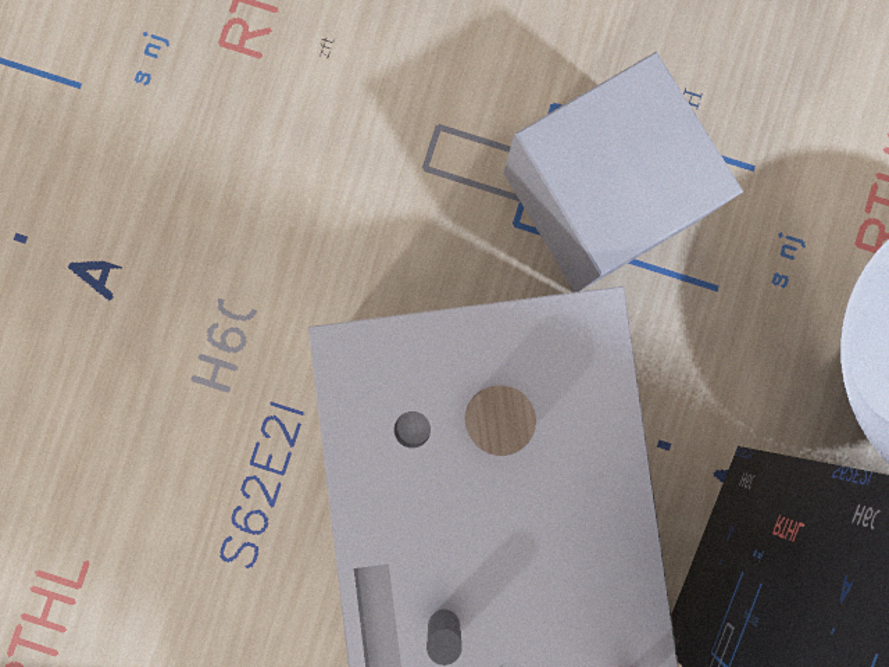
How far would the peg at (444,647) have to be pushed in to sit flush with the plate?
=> 1 in
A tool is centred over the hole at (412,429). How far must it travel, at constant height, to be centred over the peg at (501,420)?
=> 1 in
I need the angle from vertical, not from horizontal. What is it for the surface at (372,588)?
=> 90 degrees
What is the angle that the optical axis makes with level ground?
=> 86 degrees
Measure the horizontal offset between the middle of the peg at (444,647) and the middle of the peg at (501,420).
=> 3 in
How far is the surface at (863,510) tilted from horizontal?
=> 90 degrees
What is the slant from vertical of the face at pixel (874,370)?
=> 90 degrees
